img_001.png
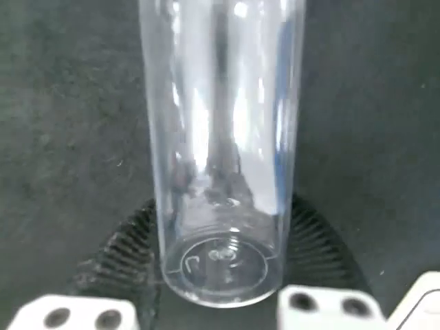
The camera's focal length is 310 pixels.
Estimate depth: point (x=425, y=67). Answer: 0.113 m
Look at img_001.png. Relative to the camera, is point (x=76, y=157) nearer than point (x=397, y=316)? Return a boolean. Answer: true
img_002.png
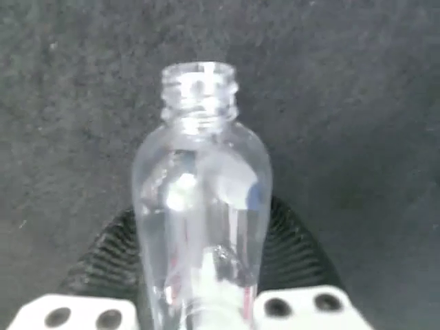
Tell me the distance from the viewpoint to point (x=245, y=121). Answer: 0.113 m
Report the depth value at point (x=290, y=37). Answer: 0.101 m
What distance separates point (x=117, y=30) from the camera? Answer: 0.102 m
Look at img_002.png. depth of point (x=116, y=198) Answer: 0.132 m
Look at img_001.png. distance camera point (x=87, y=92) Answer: 0.110 m
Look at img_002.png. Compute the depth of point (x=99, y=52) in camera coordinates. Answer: 0.105 m
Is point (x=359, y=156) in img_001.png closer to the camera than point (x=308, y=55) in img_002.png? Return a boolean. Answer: false
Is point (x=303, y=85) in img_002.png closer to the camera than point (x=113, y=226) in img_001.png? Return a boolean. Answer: true
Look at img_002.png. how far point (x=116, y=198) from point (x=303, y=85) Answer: 0.087 m
